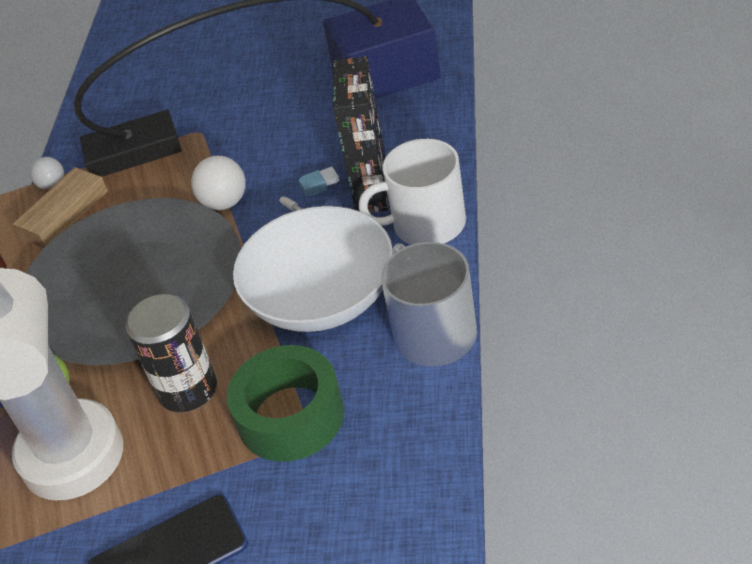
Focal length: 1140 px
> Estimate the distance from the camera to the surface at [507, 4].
From the viewpoint of this photo, the surface at [507, 4] is 3.03 m away.
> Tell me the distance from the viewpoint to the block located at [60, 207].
The picture puts the block located at [60, 207] at a depth of 1.44 m.
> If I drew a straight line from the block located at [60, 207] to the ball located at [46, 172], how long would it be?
Taking depth into account, the block located at [60, 207] and the ball located at [46, 172] are 0.07 m apart.
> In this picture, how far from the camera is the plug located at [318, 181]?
The depth of the plug located at [318, 181] is 1.42 m.
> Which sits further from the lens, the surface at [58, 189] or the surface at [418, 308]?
Seen from the camera, of the surface at [418, 308] and the surface at [58, 189] the further one is the surface at [58, 189].
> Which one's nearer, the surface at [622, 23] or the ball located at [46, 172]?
In this photo, of the surface at [622, 23] and the ball located at [46, 172], the one closer to the camera is the ball located at [46, 172].
